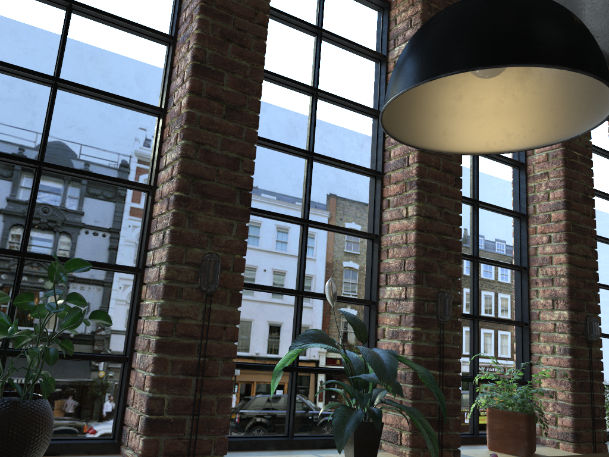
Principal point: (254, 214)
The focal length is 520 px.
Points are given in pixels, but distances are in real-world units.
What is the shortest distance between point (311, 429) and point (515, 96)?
5.46 ft

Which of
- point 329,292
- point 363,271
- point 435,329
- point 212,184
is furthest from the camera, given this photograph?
point 363,271

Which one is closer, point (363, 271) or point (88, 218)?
point (88, 218)

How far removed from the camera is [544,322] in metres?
3.12

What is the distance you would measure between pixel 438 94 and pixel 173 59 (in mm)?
1197

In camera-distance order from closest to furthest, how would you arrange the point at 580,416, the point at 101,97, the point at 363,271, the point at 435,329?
the point at 101,97 → the point at 435,329 → the point at 363,271 → the point at 580,416

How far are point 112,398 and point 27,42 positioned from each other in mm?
1403

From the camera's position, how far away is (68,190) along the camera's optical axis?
6.63 ft

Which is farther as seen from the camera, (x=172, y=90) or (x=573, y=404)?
(x=573, y=404)

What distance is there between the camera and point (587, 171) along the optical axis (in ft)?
10.8

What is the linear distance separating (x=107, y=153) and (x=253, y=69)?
69 cm

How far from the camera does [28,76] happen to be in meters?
2.00

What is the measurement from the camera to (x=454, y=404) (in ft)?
8.03

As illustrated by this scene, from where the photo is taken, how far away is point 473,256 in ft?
10.00

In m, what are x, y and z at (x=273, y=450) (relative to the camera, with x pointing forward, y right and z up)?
(2.22, 0.08, -1.00)

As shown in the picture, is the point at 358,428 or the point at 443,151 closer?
the point at 443,151

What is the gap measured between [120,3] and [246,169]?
0.92m

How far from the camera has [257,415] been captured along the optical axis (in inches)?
89.3

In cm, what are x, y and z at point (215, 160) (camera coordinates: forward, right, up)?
(202, -15, 21)

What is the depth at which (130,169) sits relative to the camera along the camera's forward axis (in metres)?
2.15

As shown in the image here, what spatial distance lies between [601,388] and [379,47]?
2.35 metres

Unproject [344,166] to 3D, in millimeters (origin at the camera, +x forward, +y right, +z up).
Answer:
(2704, 460, 248)

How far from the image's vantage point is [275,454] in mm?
2144
